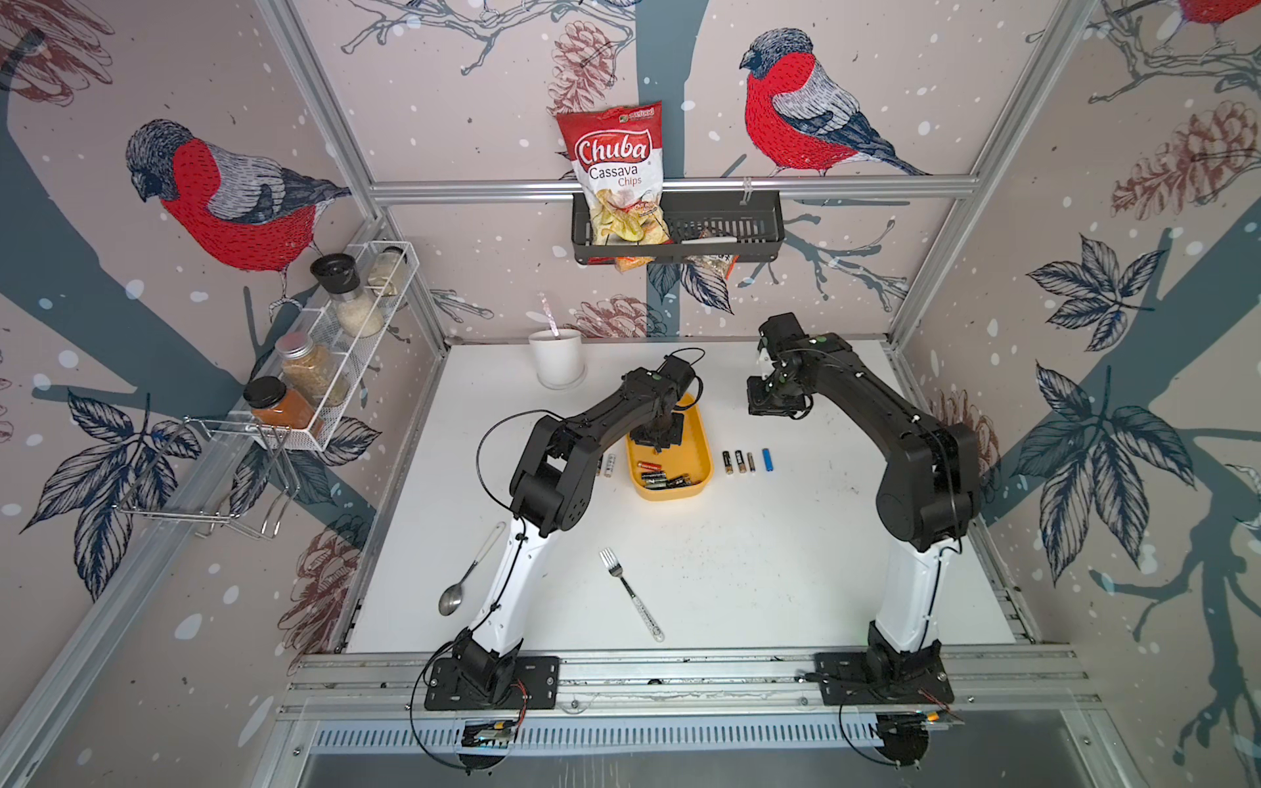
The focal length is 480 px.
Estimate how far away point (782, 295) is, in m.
1.214
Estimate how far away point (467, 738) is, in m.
0.721
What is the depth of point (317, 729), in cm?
71.7
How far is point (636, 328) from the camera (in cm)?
126.6
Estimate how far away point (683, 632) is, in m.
0.795
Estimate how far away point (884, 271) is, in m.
1.164
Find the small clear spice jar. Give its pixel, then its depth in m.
(385, 272), 0.859 m
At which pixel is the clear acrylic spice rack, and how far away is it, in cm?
(353, 295), 76.3 cm
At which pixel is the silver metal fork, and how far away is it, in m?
(608, 555), 0.875 m
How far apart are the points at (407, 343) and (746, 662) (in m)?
0.983
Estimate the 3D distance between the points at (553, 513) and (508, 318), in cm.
75.4
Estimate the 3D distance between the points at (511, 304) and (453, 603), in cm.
66.3
